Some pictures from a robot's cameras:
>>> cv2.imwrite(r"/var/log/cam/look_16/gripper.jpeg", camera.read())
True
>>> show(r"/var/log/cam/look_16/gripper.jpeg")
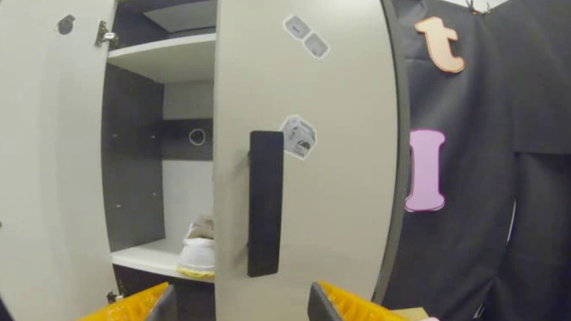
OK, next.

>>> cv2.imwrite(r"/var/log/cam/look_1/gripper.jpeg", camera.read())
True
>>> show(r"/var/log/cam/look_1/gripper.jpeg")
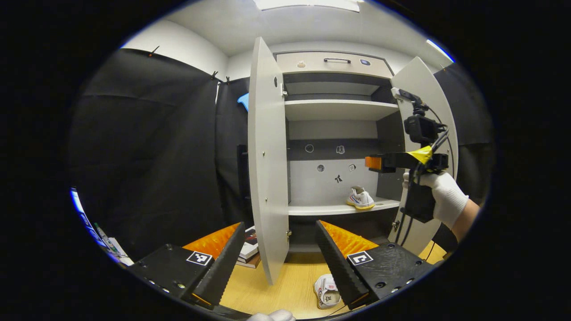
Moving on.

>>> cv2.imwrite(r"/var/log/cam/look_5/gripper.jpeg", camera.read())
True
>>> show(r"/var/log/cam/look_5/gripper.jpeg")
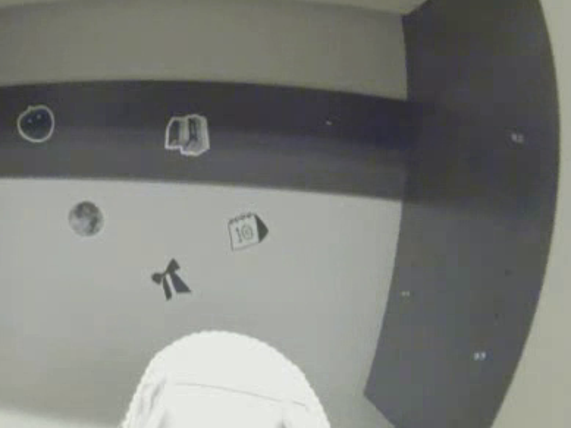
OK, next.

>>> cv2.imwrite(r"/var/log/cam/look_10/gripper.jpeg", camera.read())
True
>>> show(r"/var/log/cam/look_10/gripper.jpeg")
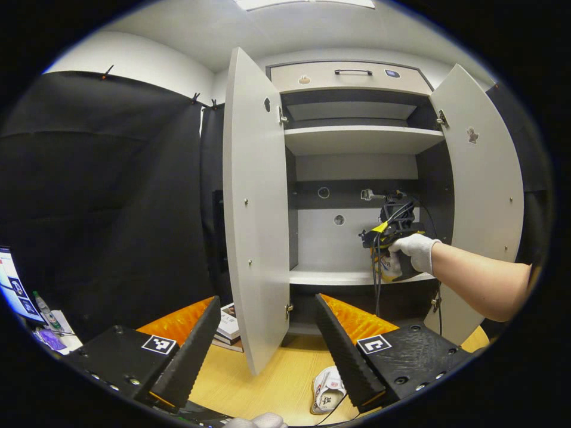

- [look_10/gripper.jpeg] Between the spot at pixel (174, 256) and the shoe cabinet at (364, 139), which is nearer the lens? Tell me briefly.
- The nearer one is the shoe cabinet at (364, 139).
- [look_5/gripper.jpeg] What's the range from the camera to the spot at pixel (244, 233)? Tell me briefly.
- Somewhere near 49.6 cm.
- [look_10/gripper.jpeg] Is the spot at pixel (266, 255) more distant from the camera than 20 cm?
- Yes
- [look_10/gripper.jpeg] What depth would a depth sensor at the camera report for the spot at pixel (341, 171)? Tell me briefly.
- 64.8 cm from the camera.
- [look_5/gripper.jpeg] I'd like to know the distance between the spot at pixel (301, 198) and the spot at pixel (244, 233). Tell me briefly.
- I get 7.5 cm.
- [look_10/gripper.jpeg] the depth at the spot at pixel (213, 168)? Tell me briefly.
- About 92.8 cm from the camera.
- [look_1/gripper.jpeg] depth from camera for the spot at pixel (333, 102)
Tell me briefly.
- Looks like 44.1 cm.
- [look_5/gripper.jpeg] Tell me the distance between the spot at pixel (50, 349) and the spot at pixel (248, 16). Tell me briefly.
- Roughly 49.5 cm in a straight line.
